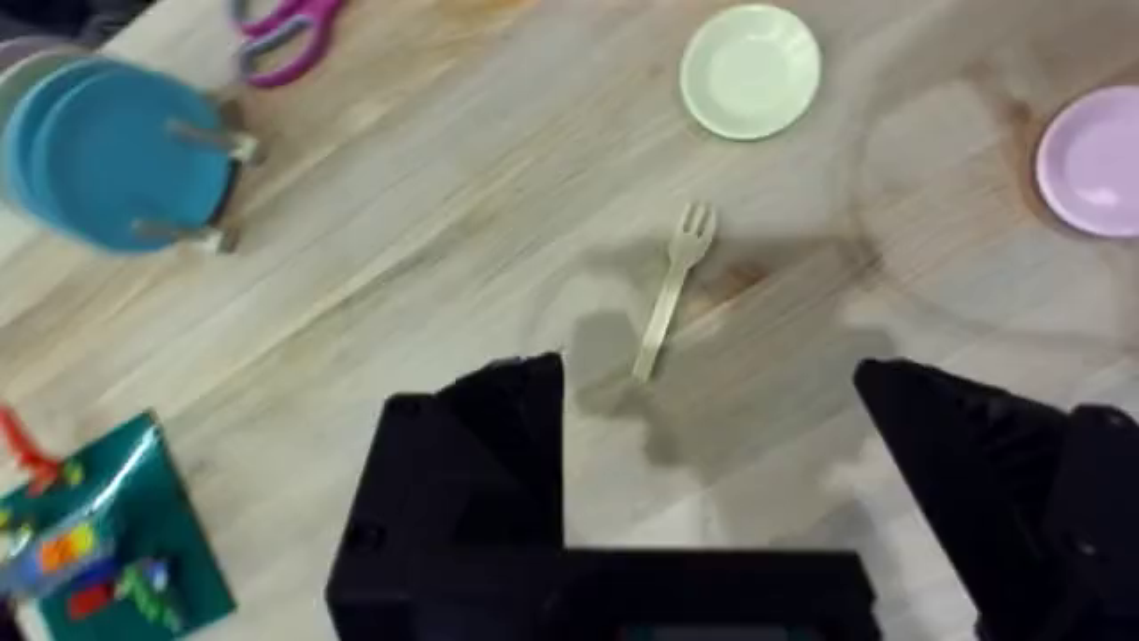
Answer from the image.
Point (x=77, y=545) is 6.9 cm above the table.
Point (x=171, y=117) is 6.3 cm above the table.
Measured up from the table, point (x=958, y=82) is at 0.0 cm.
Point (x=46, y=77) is 11.6 cm above the table.
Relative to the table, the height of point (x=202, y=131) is 4.8 cm.
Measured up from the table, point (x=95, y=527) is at 6.7 cm.
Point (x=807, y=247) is 0.0 cm above the table.
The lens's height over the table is 40.9 cm.
